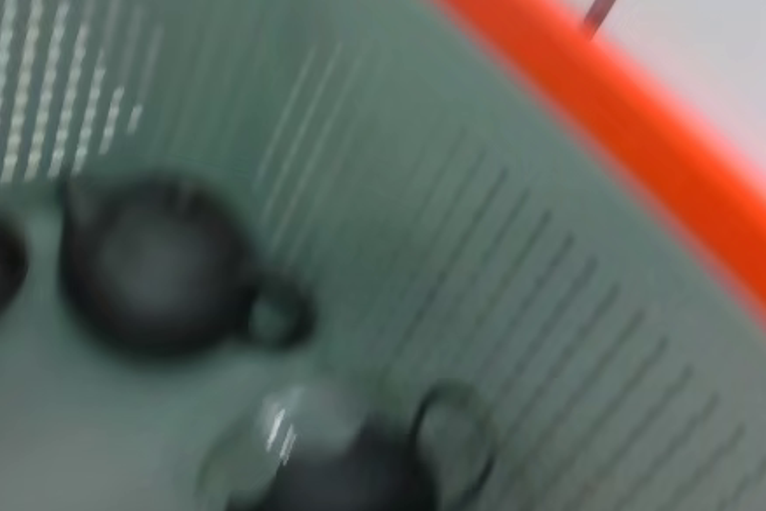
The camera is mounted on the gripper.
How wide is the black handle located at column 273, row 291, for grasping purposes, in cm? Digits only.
3.1
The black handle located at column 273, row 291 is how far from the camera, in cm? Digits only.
44.3
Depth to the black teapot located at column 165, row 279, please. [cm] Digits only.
40.2
